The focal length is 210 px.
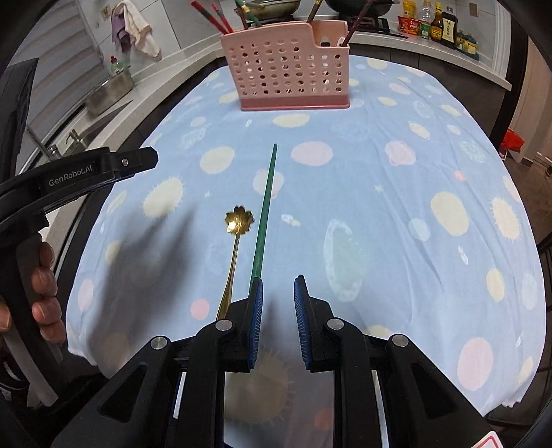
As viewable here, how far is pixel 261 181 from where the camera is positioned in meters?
0.227

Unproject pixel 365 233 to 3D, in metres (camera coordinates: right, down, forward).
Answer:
(0.076, 0.002, 0.176)

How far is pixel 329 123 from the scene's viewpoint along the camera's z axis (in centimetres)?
26.0

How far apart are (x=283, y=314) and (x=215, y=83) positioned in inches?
21.98

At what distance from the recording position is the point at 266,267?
0.177 m

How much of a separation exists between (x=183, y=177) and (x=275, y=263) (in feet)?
0.578

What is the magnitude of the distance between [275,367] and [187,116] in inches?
16.89

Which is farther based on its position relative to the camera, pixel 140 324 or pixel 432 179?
pixel 432 179

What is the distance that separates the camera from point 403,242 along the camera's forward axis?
0.164 metres

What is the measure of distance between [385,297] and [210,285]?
14.5cm

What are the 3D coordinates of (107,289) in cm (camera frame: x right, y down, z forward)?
(-20.6, 7.1, 19.3)

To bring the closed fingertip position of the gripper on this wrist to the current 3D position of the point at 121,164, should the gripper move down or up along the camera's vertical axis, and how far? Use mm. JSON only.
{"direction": "up", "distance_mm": 82}

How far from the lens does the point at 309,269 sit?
0.169 meters

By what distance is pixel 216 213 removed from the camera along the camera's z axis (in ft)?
0.709

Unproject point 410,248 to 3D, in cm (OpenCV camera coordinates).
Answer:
(11.6, 1.4, 16.0)

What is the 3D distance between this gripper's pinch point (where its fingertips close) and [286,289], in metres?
0.037

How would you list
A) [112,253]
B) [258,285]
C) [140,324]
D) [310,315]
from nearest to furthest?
[310,315] < [258,285] < [140,324] < [112,253]

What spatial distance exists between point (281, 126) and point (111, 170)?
23.7cm

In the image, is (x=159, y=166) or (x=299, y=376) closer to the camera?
(x=299, y=376)

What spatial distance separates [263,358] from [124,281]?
0.177m

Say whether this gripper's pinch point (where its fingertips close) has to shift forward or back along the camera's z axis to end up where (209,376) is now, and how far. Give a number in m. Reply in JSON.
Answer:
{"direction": "back", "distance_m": 0.078}

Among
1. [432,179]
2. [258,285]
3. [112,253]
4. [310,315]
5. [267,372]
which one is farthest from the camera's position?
[112,253]

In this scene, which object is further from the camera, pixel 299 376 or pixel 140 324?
pixel 140 324

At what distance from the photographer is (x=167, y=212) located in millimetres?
232

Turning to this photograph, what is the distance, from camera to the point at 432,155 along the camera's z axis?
208mm

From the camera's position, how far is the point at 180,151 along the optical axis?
0.289m

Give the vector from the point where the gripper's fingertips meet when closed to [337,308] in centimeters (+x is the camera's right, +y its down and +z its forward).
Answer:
(4.4, 2.1, 2.1)
